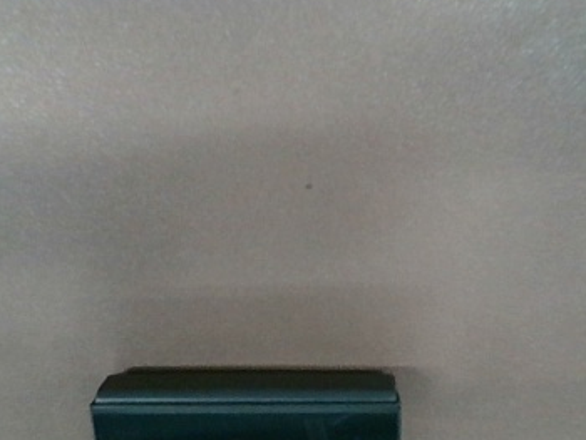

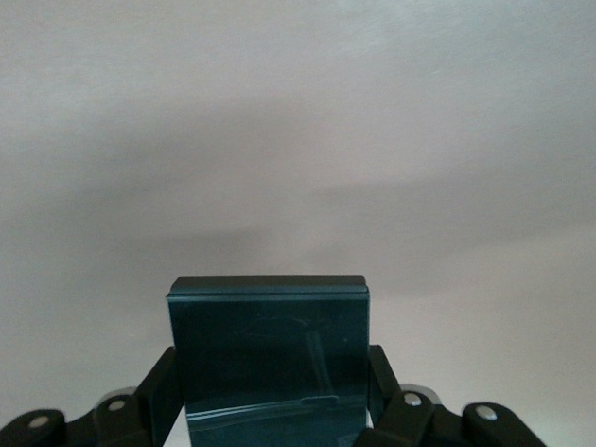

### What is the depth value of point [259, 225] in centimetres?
24.3

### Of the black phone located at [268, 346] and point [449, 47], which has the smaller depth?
black phone located at [268, 346]

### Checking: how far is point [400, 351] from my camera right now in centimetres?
28.9

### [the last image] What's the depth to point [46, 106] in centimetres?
21.1

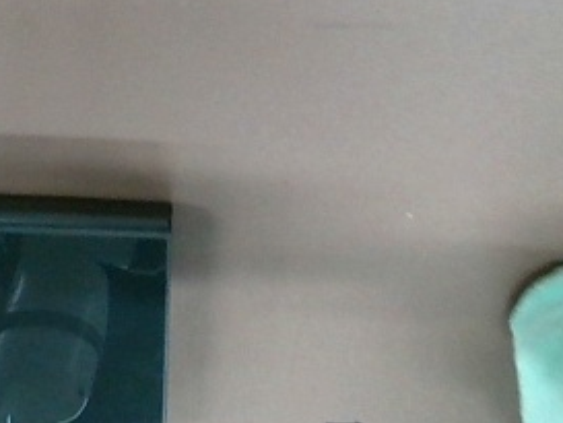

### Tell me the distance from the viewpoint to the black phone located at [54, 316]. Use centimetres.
23.7

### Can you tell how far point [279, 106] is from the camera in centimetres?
22.5

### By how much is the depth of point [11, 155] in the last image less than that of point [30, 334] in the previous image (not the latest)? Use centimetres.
4.7

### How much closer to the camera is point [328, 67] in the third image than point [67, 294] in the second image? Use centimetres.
3.9

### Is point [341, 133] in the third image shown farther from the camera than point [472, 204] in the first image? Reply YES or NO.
YES

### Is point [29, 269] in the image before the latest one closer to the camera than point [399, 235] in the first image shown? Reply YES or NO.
NO

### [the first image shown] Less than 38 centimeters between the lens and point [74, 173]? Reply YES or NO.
YES

